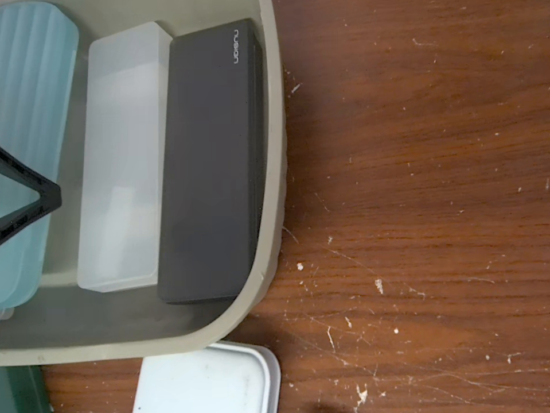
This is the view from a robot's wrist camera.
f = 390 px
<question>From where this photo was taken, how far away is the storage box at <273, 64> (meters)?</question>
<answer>0.246 m</answer>
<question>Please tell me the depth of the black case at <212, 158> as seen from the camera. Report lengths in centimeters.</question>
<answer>27.8 cm</answer>
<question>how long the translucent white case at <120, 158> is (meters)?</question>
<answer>0.205 m</answer>
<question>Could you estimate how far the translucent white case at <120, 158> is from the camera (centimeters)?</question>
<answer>30.0 cm</answer>
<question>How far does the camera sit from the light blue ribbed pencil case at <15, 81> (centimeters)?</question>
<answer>29.3 cm</answer>
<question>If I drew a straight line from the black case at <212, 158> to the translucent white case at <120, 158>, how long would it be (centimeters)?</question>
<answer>8.0 cm</answer>
